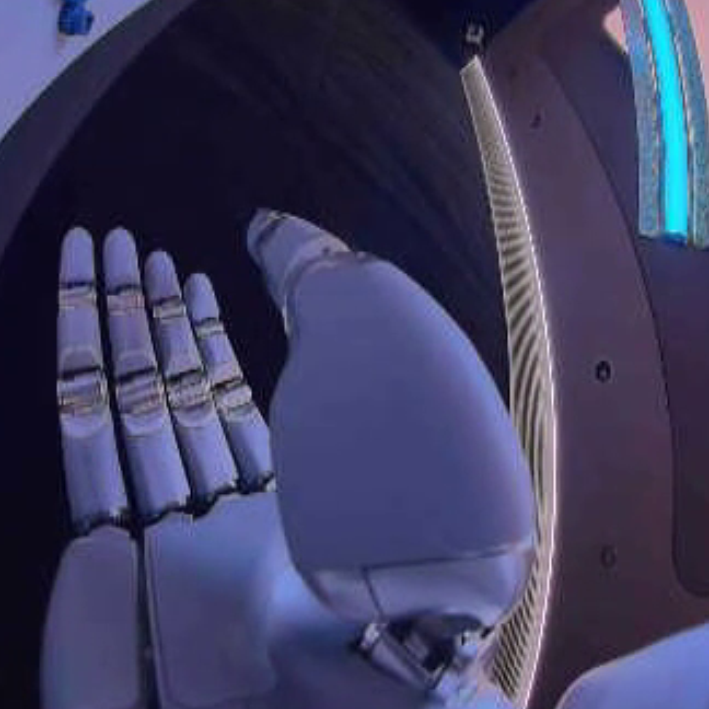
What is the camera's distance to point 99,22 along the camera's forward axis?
4.37 inches

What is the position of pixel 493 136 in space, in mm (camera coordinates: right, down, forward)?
(1217, -1383, 2072)

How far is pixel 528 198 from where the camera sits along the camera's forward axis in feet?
6.034

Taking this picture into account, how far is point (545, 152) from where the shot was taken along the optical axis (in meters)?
1.698

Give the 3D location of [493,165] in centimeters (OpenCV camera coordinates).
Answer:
(116.3, -116.1, 206.6)

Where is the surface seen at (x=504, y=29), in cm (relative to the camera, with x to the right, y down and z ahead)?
(151.2, -225.5, 188.0)

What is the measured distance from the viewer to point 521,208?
6.142 feet

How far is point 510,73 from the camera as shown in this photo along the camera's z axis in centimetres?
189.3

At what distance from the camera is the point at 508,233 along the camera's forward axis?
192.8 centimetres

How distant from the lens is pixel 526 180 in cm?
184.9

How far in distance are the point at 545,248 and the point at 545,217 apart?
173 millimetres

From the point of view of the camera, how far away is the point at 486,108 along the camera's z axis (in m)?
2.125

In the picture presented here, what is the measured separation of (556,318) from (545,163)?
2.885 ft

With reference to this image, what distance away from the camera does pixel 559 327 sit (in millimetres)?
1611
